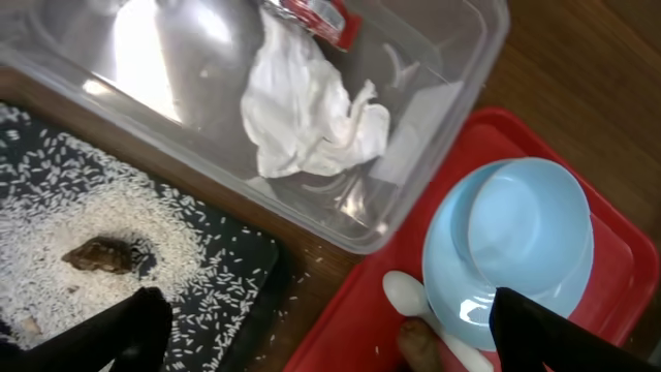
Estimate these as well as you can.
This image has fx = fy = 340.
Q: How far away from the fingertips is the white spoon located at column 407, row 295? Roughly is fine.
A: 9 inches
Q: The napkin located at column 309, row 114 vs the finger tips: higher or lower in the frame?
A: higher
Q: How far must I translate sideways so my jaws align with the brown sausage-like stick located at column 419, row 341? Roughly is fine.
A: right: 3 inches
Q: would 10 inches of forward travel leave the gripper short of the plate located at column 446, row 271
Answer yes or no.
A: no
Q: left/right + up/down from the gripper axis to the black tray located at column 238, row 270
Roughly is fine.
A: left: 3 inches; down: 5 inches
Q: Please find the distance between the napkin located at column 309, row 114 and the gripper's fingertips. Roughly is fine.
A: 8 inches
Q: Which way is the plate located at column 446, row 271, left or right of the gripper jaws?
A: right
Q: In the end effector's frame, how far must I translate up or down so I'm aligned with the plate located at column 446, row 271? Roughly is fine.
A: down: 6 inches
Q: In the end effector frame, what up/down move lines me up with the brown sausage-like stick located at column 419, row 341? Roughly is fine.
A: down: 7 inches
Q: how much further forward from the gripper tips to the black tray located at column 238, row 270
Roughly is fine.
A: 6 inches
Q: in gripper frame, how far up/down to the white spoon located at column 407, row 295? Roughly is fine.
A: down: 6 inches
